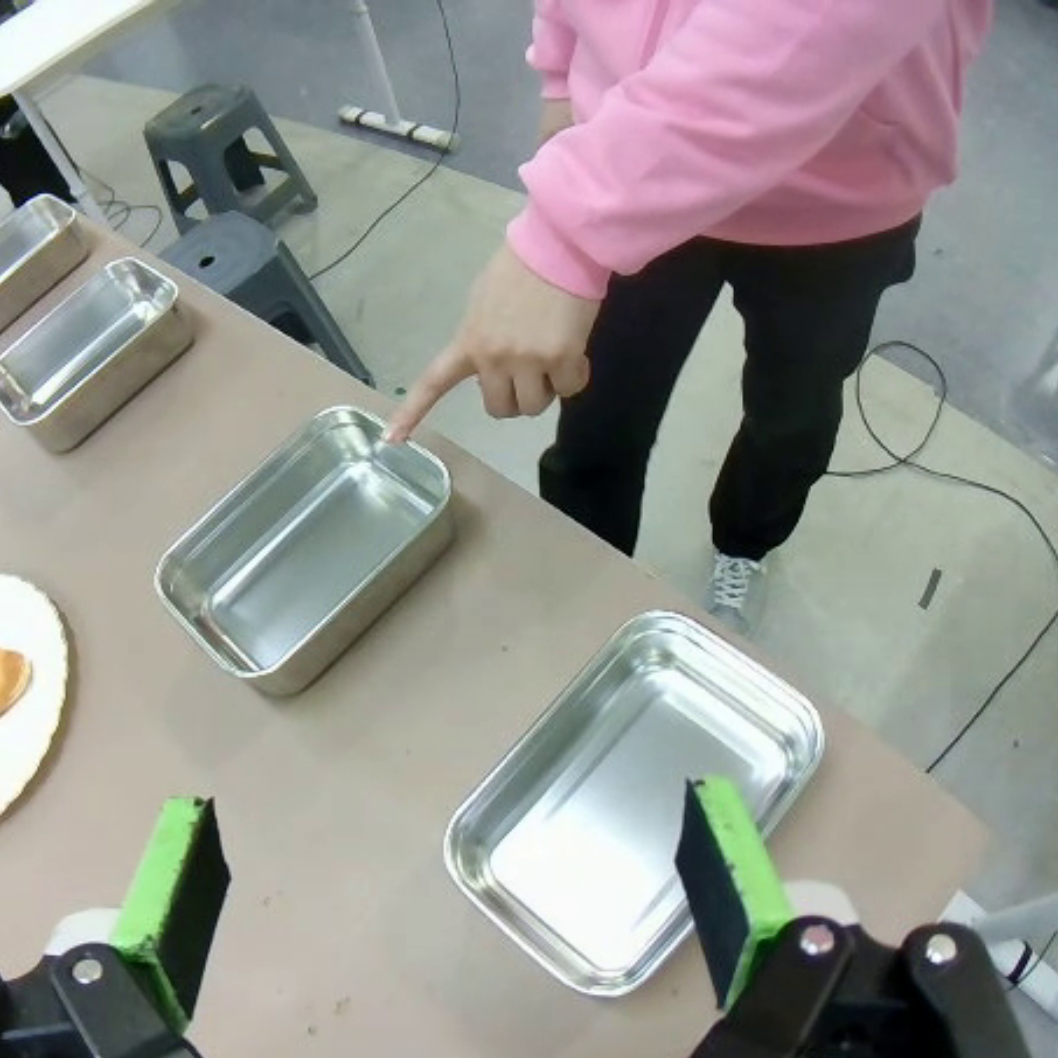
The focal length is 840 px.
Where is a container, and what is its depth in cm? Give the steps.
Pixel: (283, 573)
Edges: (207, 650), (414, 444)
Size in the image = sqrt((414 - 207)**2 + (650 - 444)**2) = 292 px
True size ~ 19.0 cm
Depth = focal length * true size / size in the image = 840 * 19.0 / 292 = 54.7 cm
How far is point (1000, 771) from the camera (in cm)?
112.8
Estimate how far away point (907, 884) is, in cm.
38.0
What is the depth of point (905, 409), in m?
1.49
